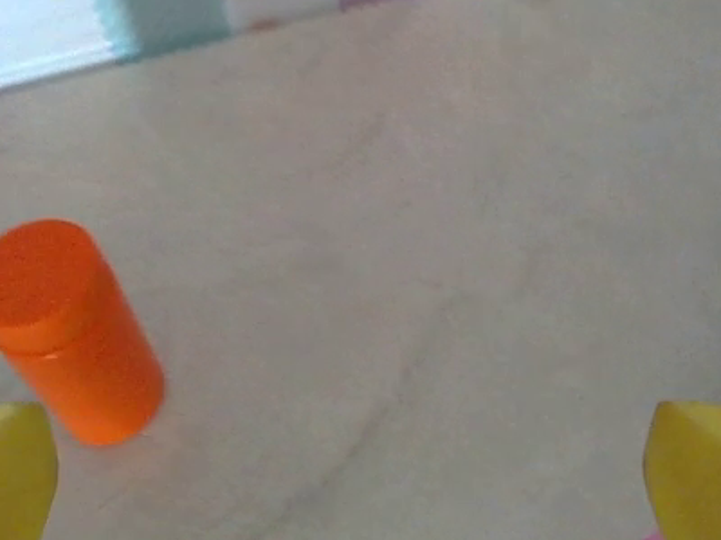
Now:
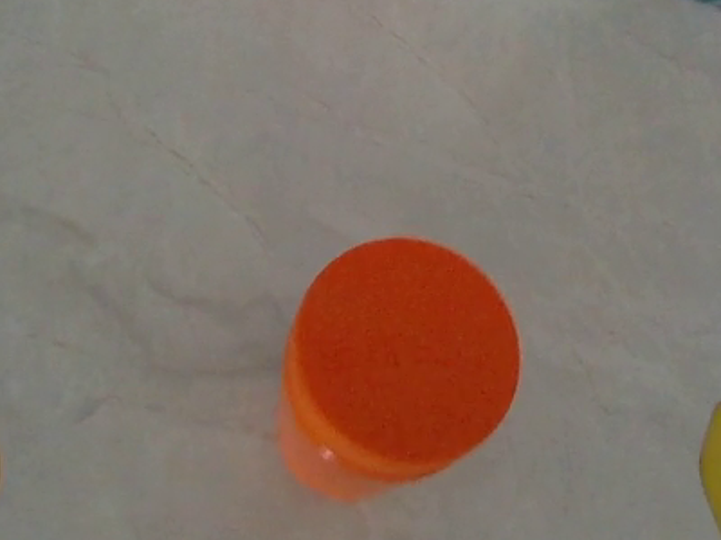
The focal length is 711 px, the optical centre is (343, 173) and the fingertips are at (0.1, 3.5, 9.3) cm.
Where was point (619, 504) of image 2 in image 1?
[302, 323]
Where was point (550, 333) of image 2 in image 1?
[213, 267]
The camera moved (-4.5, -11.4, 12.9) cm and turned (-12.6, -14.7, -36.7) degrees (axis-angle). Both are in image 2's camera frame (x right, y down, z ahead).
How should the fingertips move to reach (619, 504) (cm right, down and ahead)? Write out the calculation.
Match in image 1: (302, 323)
Lens distortion: small
With the camera's turn undone = (302, 323) rotated by (12.6, 14.7, 36.7) degrees = (441, 178)
Parallax in y = 178 - 504 = -326 px
Pixels from centre = 178 - 173 = 5 px
Depth = (focal length * move down - pixels from centre * move ahead) / parallax = (711 * (-11.4) - 5 * 12.9) / (-326) = (-8105.4 - 64.5) / (-326) = -8169.9 / (-326) = 25.1 cm
Right of the camera ~ 9.9 cm
Down from the camera ~ 11.9 cm
From the fingertips = (right, down, depth) - fingertips = (9.9, 11.9, 25.1) - (0.1, 3.5, 9.3) = (9.8, 8.4, 15.8) cm
Between the fingers? no
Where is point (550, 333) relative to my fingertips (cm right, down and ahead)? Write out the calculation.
Match in image 1: (213, 267)
Lens distortion: small
With the camera's turn undone = (213, 267) rotated by (12.6, 14.7, 36.7) degrees = (404, 81)
Parallax in y = 81 - 333 = -252 px
Pixels from centre = 81 - 173 = -92 px
Depth = (focal length * move down - pixels from centre * move ahead) / parallax = (711 * (-11.4) - (-92) * 12.9) / (-252) = (-8105.4 - (-1186.8)) / (-252) = -6918.6 / (-252) = 27.5 cm
Right of the camera = (x - centre x) * depth / focal length = (550 - 343) * 27.5 / 711 = 8.0 cm
Down from the camera = (y - centre y) * depth / focal length = (333 - 173) * 27.5 / 711 = 6.2 cm
From the fingertips = (right, down, depth) - fingertips = (8.0, 6.2, 27.5) - (0.1, 3.5, 9.3) = (7.9, 2.7, 18.2) cm
Between the fingers? no
